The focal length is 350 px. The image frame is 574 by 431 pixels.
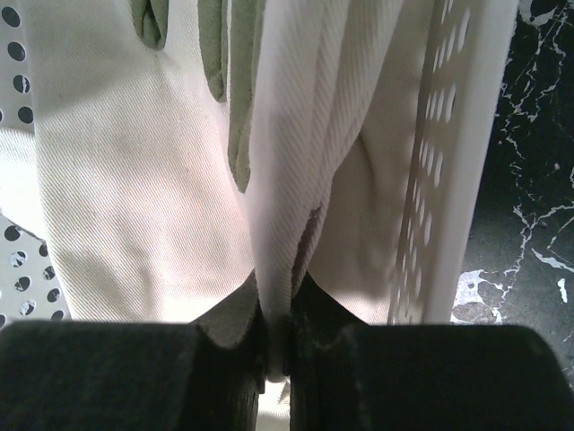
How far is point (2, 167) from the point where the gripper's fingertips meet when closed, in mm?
128

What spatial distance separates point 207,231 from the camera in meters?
0.144

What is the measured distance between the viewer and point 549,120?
131mm

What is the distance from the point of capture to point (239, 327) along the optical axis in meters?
0.076

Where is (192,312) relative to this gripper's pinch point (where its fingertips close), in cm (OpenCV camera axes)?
(-4.0, 2.2, 0.8)

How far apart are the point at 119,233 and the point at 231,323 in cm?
8.5

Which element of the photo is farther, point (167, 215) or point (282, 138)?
point (167, 215)

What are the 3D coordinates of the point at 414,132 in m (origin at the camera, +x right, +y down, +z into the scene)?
(0.050, -0.034, 0.137)

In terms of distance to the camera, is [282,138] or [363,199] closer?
[282,138]

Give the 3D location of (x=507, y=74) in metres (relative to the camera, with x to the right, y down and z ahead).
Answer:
(0.083, -0.054, 0.131)

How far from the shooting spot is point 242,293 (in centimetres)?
10.2

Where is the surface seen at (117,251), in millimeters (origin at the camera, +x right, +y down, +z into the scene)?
(-69, 13, 142)

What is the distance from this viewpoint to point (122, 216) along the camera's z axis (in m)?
0.140

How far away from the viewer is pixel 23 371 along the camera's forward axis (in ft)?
0.100

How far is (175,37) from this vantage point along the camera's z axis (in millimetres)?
128

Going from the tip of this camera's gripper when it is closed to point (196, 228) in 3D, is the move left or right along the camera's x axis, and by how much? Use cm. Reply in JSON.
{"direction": "left", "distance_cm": 3.5}

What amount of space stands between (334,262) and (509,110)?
0.091m

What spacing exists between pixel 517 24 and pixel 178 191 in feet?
0.462

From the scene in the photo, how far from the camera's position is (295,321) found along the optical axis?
0.085 meters

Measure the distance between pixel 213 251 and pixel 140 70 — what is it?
0.252 feet

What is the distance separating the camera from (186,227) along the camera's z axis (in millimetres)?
143

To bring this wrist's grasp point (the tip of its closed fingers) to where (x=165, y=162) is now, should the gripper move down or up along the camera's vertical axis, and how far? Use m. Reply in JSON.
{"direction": "up", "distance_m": 0.042}

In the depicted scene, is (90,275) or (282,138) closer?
(282,138)

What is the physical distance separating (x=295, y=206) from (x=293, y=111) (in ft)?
0.071

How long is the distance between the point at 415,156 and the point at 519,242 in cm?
5.9
